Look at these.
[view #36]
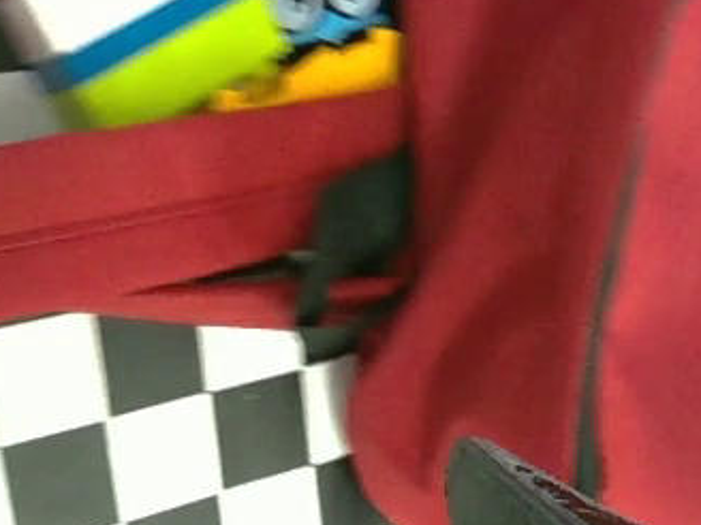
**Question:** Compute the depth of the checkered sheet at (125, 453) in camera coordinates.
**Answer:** 294 millimeters.

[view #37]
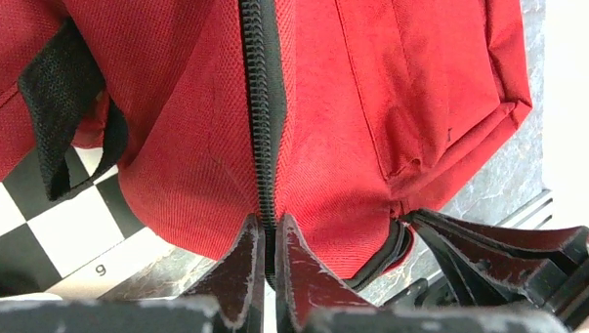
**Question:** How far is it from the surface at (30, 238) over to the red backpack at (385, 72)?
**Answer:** 242 millimeters.

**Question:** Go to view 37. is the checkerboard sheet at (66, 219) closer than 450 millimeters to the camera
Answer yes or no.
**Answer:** Yes.

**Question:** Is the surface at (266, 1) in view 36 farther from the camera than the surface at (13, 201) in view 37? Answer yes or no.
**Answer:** Yes.

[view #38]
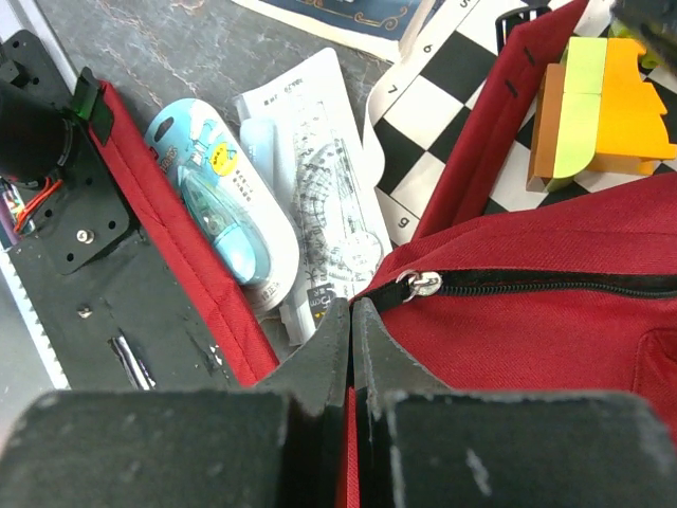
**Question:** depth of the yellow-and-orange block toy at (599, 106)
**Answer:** 234 millimeters.

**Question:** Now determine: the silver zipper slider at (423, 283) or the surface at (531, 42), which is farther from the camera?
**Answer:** The surface at (531, 42).

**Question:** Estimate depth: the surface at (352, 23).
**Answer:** 289 millimeters.

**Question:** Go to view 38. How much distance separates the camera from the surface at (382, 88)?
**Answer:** 294 millimeters.

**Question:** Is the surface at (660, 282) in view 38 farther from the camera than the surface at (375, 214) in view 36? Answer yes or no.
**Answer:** No.

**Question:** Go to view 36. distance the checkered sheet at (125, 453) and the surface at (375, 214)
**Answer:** 112 millimeters.

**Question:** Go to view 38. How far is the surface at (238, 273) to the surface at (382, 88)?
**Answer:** 148 millimeters.

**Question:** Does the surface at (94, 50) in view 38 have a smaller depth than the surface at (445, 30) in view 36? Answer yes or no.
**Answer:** No.

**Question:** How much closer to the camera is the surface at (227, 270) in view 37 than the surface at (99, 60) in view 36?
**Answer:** 154 millimeters.

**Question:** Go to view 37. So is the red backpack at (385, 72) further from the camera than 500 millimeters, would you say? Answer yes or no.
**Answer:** No.

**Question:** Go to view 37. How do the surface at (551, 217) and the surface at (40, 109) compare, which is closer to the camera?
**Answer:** The surface at (40, 109).

